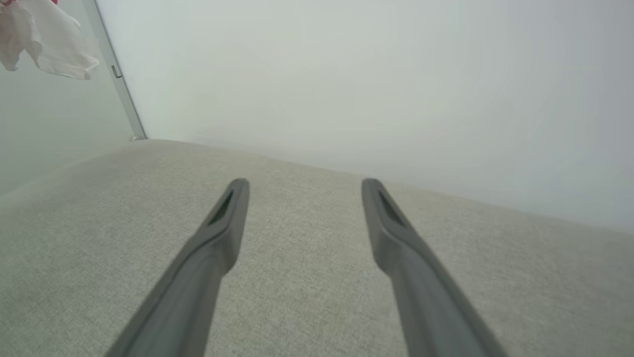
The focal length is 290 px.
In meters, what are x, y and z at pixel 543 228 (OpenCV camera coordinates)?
(0.241, 0.053, 0.309)

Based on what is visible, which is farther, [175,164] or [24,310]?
[175,164]

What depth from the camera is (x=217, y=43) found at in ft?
2.01

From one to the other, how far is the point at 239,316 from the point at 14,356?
17.6 centimetres

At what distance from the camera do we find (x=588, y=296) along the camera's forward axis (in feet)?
0.75

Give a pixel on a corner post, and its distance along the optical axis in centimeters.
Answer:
[117,80], 81.8 centimeters

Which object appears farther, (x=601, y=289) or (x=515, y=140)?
(x=515, y=140)

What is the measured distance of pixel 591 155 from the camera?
1.352 ft

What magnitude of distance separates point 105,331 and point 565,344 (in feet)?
1.09

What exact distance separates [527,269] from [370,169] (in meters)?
0.36

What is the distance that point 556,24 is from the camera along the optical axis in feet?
1.19

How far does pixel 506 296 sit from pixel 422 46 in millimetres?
368

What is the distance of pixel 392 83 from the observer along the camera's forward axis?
488mm

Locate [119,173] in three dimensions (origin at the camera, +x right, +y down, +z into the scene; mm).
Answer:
(-320, -8, 438)

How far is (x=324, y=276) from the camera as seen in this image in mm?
249

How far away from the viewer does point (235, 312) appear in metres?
0.22

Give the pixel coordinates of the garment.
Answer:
(19, 17)

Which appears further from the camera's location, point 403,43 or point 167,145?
point 167,145

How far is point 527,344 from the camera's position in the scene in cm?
19.6
